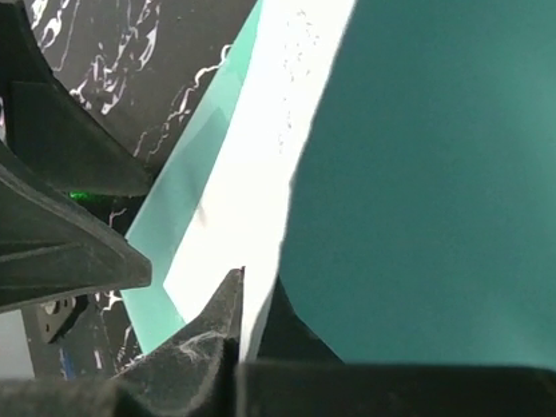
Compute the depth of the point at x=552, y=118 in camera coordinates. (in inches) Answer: 6.6 in
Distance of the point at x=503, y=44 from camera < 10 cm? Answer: No
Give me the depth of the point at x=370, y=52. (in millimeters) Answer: 218 mm
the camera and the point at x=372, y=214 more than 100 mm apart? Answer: Yes
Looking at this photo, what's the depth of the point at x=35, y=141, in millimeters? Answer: 308 mm
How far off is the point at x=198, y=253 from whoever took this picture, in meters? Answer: 0.297 m
